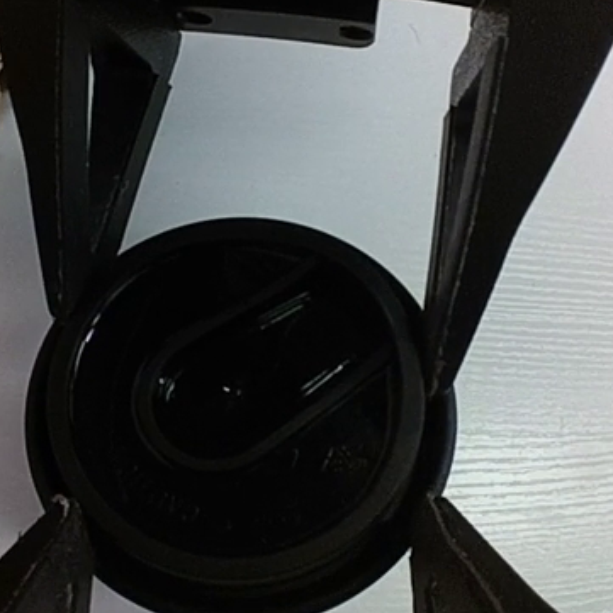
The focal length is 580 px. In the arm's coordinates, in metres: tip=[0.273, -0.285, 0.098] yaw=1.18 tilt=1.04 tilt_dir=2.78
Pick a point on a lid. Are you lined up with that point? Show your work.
Lid: pixel (238, 415)
Where the gripper would land, going straight down: (253, 531)
Error right in the image ≈ -0.003 m
Error up in the image ≈ 0.021 m
Image right, in the arm's axes = (cos(yaw), sin(yaw)) = (cos(1.18), sin(1.18)) = (0.381, 0.925)
Image up, in the arm's axes = (-sin(yaw), cos(yaw)) = (-0.925, 0.381)
Move = error right · image right + error up · image up = -0.003 · (0.381, 0.925) + 0.021 · (-0.925, 0.381) = (-0.021, 0.005) m
Goal = tip + move = (0.273, -0.285) + (-0.021, 0.005) = (0.252, -0.280) m
Distance to move = √((-0.021)² + 0.005²) = 0.022 m
Lined up (within 0.02 m)? 0.022 ≥ 0.02, so no
